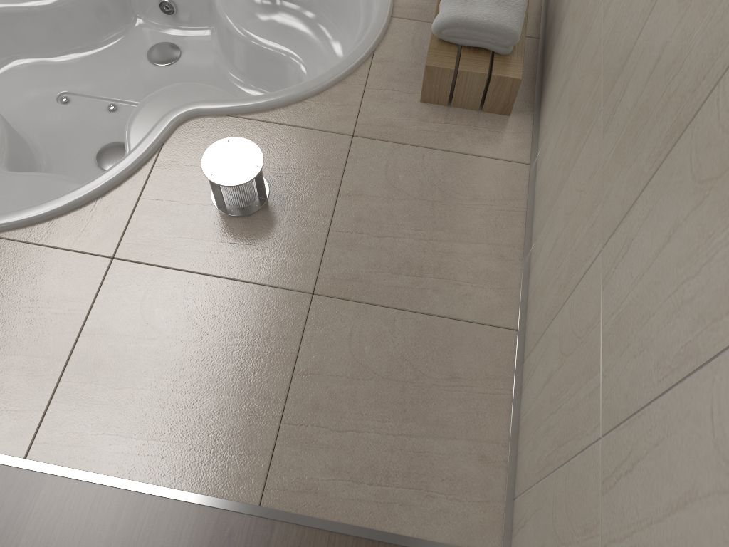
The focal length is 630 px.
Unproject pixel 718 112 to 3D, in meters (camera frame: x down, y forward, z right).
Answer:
(-0.17, 0.67, 0.38)

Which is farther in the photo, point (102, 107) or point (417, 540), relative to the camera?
point (102, 107)

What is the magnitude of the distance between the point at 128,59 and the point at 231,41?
510mm

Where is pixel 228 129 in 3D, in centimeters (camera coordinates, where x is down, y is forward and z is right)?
(-40, 175, -38)

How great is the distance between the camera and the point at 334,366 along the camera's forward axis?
1.42 m

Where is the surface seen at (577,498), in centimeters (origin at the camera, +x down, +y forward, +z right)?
(32, 91, 31)

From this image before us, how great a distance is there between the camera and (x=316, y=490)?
1.29 m

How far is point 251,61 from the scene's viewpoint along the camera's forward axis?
2574 millimetres

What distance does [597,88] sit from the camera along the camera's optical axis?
1.20 meters

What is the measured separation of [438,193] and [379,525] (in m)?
0.84

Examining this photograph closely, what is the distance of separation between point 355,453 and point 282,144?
854mm

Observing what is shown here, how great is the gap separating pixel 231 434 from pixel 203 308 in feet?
1.01

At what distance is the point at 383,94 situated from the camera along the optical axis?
5.99ft

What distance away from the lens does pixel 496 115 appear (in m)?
1.80

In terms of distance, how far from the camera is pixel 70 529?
4.09 feet

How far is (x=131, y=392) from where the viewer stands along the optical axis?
138 cm

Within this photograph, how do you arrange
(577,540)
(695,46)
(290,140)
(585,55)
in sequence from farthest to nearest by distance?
(290,140) → (585,55) → (577,540) → (695,46)

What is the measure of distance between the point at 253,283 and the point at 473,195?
2.03 ft

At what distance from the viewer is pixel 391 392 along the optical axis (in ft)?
4.59

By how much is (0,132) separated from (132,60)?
72cm

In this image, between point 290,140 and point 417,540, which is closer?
point 417,540

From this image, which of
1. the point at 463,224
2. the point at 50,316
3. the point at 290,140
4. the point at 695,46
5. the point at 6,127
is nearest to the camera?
the point at 695,46

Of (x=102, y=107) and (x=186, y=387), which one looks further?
(x=102, y=107)
